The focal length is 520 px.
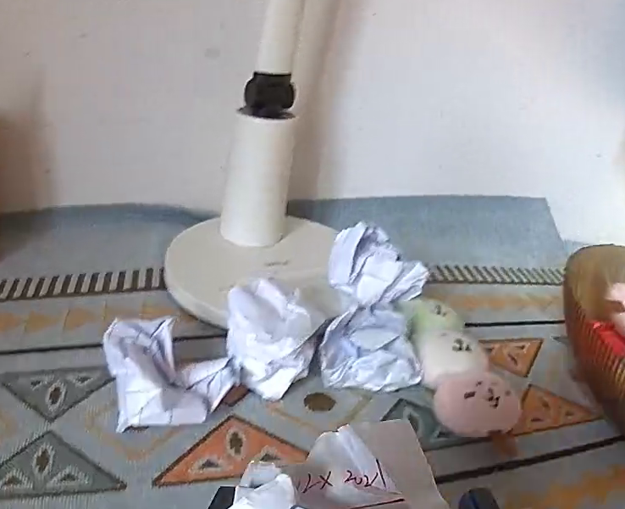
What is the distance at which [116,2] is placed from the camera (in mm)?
355

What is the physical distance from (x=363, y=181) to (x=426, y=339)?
0.224 m

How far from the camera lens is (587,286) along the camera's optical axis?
0.353 metres

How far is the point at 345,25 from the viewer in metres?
0.412

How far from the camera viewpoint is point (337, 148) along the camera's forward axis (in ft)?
1.533

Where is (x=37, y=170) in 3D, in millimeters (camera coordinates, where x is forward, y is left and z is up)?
(399, 232, 82)

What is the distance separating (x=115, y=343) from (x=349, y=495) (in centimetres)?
19.0

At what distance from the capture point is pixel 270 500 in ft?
0.267

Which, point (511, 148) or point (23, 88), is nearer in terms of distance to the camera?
point (23, 88)

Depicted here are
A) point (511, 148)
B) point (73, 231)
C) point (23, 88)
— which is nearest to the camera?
point (23, 88)

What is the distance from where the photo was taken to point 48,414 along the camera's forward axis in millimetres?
243

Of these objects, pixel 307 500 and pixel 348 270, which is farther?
pixel 348 270

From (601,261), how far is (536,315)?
2.91 inches

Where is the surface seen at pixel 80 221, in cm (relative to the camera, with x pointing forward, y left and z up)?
(42.1, 20.0, 3.6)

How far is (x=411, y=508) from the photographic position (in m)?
0.090

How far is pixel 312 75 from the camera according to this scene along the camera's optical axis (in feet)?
1.406

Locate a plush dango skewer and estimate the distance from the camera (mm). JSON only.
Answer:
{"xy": [475, 394], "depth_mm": 263}

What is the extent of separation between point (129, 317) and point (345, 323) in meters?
0.144

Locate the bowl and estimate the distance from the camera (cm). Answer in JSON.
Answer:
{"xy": [611, 385], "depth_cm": 24.9}
